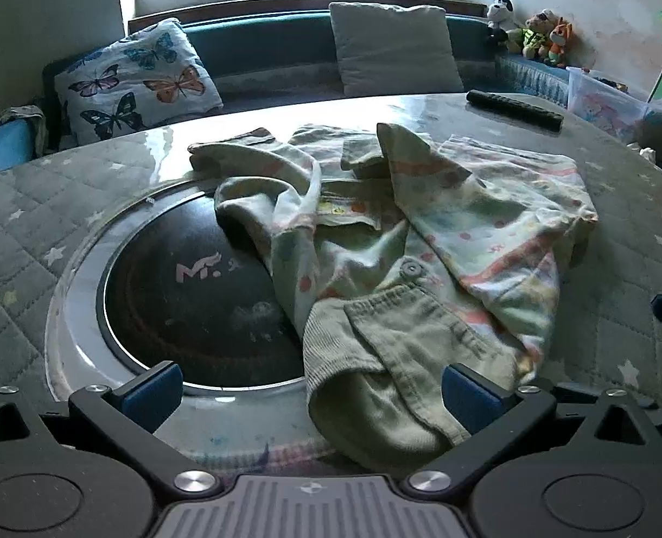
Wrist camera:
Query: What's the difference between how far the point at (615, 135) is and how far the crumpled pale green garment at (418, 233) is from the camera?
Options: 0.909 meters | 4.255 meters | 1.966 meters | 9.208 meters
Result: 0.909 meters
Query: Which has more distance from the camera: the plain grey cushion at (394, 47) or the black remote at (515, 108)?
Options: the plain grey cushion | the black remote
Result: the plain grey cushion
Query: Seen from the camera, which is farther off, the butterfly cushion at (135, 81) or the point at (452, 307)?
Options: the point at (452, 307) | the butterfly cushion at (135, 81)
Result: the butterfly cushion at (135, 81)
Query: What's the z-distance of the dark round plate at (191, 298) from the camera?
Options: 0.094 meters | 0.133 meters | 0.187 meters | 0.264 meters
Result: 0.264 meters
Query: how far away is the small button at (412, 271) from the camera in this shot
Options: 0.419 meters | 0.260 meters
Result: 0.260 meters
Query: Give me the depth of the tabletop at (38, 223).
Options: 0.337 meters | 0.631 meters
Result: 0.337 meters
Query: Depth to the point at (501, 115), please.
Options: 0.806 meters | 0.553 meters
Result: 0.553 meters
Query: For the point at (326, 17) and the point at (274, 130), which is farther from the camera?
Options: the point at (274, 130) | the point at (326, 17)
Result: the point at (326, 17)
